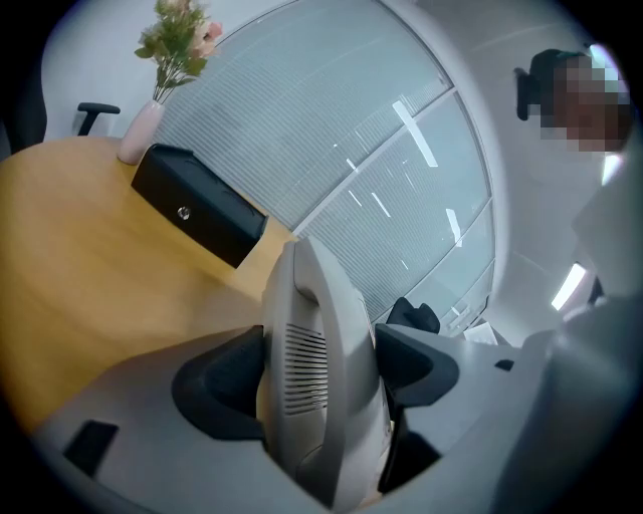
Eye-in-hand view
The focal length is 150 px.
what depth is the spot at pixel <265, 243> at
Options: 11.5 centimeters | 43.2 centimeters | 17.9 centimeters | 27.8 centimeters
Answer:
43.2 centimeters
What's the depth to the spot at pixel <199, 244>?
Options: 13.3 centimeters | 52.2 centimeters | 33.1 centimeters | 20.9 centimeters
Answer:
20.9 centimeters
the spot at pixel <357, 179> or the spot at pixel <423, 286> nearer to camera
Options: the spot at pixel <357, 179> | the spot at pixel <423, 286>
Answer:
the spot at pixel <357, 179>
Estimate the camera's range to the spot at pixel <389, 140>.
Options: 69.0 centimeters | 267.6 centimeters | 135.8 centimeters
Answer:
69.0 centimeters
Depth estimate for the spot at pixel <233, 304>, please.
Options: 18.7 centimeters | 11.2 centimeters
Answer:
18.7 centimeters
